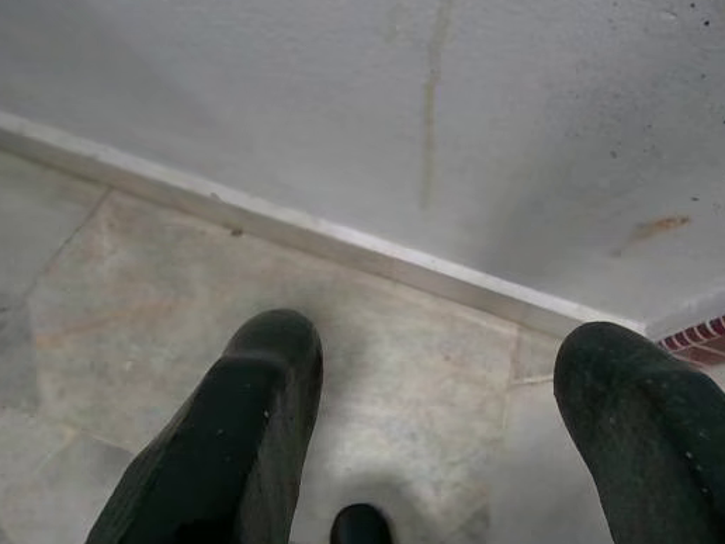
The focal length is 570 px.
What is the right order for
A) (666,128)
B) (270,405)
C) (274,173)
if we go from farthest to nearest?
(274,173) → (666,128) → (270,405)

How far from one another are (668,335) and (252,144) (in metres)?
0.46

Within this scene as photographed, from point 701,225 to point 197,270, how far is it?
559mm

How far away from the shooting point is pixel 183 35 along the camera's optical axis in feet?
1.37

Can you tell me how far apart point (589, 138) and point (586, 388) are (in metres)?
0.31

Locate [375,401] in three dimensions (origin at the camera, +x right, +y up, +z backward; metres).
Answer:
(0.017, -0.153, -0.670)

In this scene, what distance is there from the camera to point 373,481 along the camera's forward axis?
642 millimetres

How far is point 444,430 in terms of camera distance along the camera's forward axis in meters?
0.66

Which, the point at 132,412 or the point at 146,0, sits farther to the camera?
the point at 132,412

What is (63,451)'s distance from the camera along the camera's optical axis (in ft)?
2.18

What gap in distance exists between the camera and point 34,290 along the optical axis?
2.393 feet

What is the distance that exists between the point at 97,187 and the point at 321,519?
50.4cm

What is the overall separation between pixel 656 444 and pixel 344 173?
0.47 meters

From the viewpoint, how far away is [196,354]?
2.282ft

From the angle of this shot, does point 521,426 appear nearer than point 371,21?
No

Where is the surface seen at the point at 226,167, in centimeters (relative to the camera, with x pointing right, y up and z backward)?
(-13.9, 10.7, -60.7)

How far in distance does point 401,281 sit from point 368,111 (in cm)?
31.3

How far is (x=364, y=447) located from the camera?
0.65 metres

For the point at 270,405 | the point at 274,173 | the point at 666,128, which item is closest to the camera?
the point at 270,405

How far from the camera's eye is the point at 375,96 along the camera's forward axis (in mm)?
400

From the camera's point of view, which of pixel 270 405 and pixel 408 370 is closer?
pixel 270 405

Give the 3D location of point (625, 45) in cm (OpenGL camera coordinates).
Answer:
(13.6, 11.7, -28.9)

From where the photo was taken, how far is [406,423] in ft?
2.17
